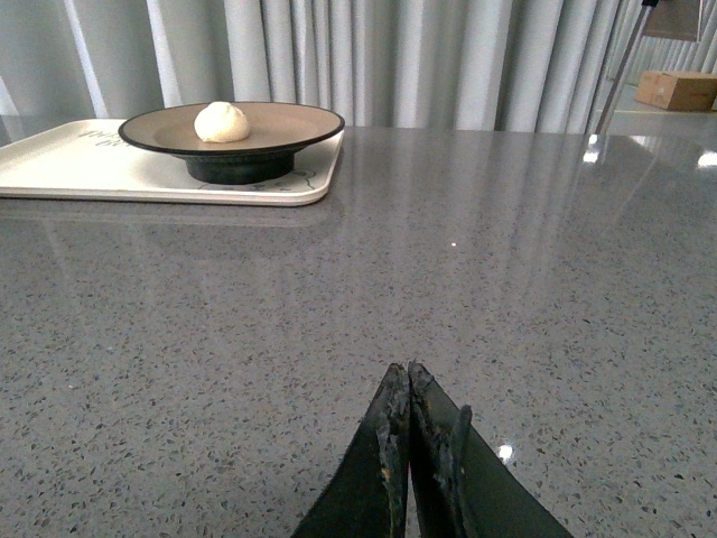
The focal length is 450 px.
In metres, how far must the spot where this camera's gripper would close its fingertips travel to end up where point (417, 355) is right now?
0.14

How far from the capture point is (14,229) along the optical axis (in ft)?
1.18

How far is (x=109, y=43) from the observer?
2.132 ft

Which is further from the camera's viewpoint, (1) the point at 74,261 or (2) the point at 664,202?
(2) the point at 664,202

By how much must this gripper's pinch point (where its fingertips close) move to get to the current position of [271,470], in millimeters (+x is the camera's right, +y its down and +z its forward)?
(-42, 54, 72)

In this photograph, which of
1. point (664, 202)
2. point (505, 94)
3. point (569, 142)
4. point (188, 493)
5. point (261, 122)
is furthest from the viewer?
point (505, 94)

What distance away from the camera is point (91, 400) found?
0.663 feet

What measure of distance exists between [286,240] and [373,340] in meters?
0.14

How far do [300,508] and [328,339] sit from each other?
0.10 metres

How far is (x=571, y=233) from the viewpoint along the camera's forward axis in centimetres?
36.6

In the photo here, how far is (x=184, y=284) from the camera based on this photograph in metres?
0.29

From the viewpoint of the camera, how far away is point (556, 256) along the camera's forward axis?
0.33m

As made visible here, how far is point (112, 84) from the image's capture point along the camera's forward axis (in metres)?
0.67

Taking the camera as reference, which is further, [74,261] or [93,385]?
[74,261]

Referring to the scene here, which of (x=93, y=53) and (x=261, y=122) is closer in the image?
(x=261, y=122)

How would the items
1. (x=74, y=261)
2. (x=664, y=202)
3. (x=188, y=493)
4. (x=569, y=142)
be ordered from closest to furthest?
(x=188, y=493) → (x=74, y=261) → (x=664, y=202) → (x=569, y=142)

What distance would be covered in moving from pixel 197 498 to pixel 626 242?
1.148 feet

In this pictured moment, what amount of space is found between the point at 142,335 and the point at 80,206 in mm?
224

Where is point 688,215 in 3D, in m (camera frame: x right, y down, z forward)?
(0.300, -0.053, 0.402)

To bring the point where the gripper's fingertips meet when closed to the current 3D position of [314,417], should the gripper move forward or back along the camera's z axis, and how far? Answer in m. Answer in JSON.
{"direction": "forward", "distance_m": 0.095}

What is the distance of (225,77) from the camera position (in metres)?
0.68

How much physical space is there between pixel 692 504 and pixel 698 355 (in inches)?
3.98

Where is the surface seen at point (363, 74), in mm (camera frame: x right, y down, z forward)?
(7, -287, 639)

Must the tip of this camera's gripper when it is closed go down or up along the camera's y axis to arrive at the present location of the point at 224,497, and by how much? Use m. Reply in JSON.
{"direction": "down", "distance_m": 0.060}

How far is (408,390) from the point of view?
87mm

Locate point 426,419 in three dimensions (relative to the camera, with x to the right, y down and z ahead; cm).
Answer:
(1.2, 2.6, 7.8)

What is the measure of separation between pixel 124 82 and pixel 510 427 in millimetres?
742
